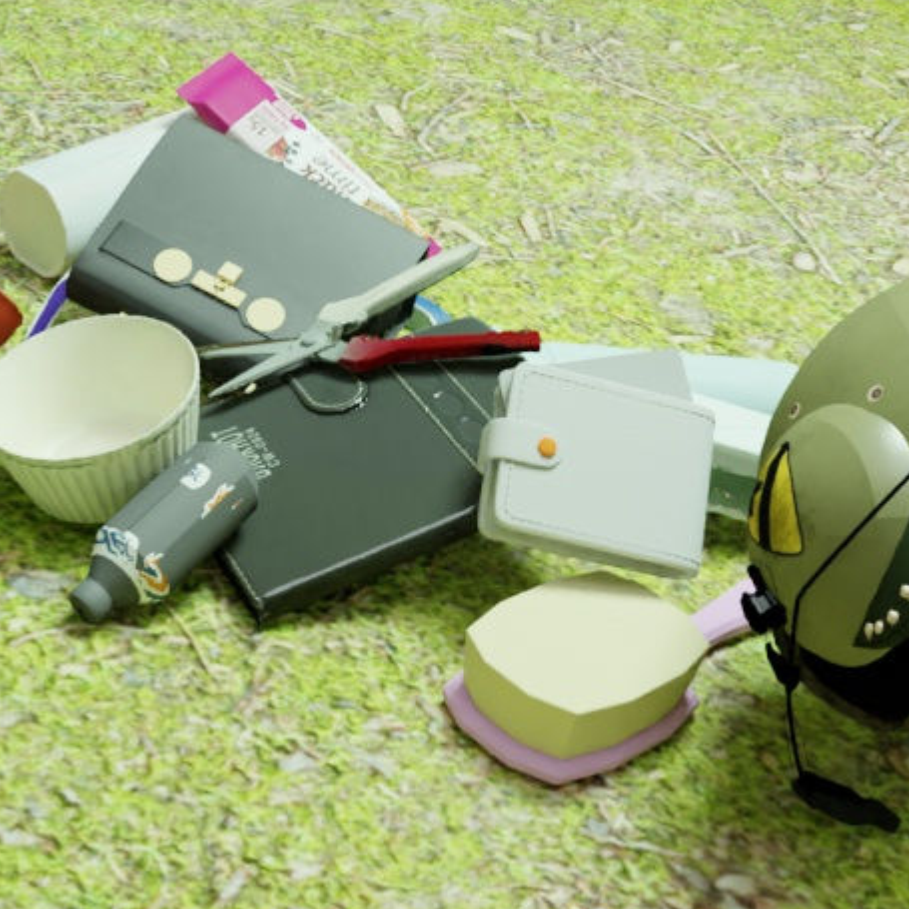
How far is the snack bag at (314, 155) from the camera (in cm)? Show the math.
Opposite edges: (213, 63), (419, 234)
True span parallel to the image plane ≈ 17.7 cm
Apparent span = √((419 − 213)² + (234 − 63)²) = 268 px
Focal length ≈ 1830 px
Distance = focal length × true span / apparent span = 1830 × 17.7 / 268 = 120.9 cm
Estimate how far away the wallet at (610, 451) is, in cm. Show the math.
Opposite edges: (478, 464), (712, 464)
True span parallel to the image plane ≈ 11.7 cm
Apparent span = 712 − 478 = 234 px
Distance = focal length × true span / apparent span = 1830 × 11.7 / 234 = 91.5 cm
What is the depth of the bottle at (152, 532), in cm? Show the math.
Opposite edges: (77, 614), (245, 459)
True span parallel to the image plane ≈ 11.1 cm
Apparent span = √((245 − 77)² + (614 − 459)²) = 229 px
Distance = focal length × true span / apparent span = 1830 × 11.1 / 229 = 88.7 cm
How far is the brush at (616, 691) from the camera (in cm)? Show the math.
Opposite edges: (447, 709), (750, 632)
True span parallel to the image plane ≈ 15.5 cm
Apparent span = √((750 − 447)² + (709 − 632)²) = 313 px
Distance = focal length × true span / apparent span = 1830 × 15.5 / 313 = 90.6 cm
